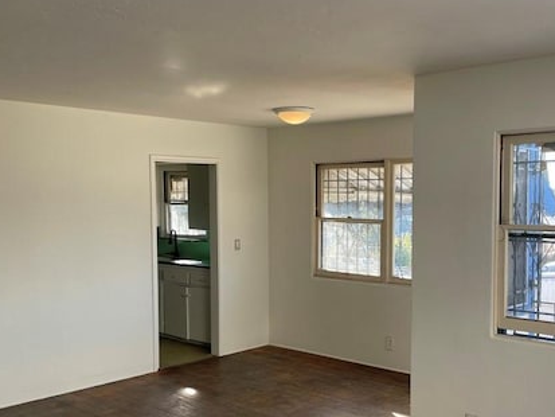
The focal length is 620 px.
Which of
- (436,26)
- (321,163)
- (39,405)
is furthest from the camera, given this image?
(321,163)

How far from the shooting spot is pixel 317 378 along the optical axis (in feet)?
18.1

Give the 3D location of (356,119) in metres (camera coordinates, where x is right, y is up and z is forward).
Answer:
(0.76, 0.85, 5.91)

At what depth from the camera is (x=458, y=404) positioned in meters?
3.71

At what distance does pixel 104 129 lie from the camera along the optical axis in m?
5.45

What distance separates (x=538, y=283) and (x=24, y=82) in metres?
3.42

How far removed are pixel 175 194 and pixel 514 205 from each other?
17.1ft

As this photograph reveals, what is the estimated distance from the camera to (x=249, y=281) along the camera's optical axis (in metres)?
6.70

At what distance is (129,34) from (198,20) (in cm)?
40

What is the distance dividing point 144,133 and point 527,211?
3547 millimetres

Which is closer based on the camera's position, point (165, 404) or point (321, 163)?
point (165, 404)

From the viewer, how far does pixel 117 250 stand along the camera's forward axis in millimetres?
5576

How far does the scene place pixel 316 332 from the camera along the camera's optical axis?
21.0 feet

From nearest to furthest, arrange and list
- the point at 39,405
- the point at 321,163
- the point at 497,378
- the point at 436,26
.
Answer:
the point at 436,26, the point at 497,378, the point at 39,405, the point at 321,163

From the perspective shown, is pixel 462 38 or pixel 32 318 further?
pixel 32 318

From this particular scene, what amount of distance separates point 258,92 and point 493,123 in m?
1.66

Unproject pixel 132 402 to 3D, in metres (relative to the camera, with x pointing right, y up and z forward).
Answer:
(-1.17, -1.57, 4.94)

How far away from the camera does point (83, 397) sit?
200 inches

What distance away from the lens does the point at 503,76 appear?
351 cm

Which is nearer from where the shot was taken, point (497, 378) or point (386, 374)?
point (497, 378)

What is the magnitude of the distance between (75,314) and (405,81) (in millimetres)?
3329

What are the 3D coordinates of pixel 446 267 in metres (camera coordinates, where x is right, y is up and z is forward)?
(1.05, -0.36, 3.75)

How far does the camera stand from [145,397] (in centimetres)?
507
